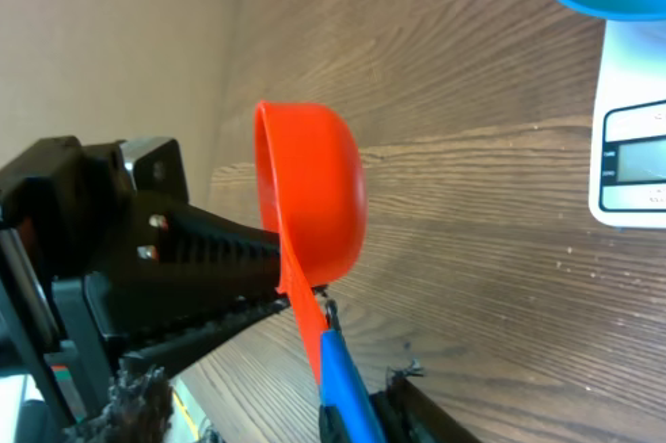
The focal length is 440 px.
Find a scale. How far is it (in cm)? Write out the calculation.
Position in the image: (654, 115)
Edges: (652, 226), (658, 31)
Apparent size = sqrt((658 - 652)**2 + (226 - 31)**2) = 195 px
Physical size ~ 9.9 cm
Distance = focal length * physical size / apparent size = 440 * 9.9 / 195 = 22.3 cm
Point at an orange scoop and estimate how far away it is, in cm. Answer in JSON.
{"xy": [307, 157], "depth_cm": 13.1}
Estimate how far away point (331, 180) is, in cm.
13.1
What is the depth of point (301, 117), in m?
0.14
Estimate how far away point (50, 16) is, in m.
0.71
